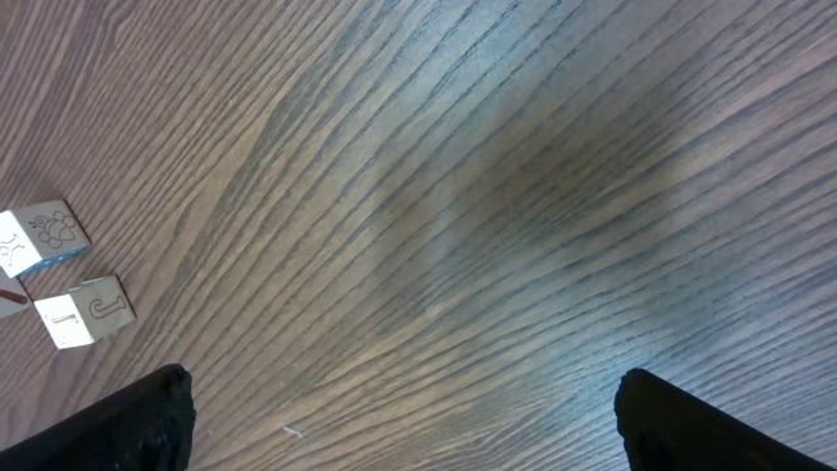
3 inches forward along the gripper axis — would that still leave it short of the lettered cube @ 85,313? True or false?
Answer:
True.
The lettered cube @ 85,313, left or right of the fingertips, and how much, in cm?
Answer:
left: 18.3
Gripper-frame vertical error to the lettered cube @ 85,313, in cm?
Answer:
down: 6.6
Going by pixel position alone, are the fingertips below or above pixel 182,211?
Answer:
Below.
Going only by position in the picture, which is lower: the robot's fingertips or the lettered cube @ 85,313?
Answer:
The robot's fingertips.
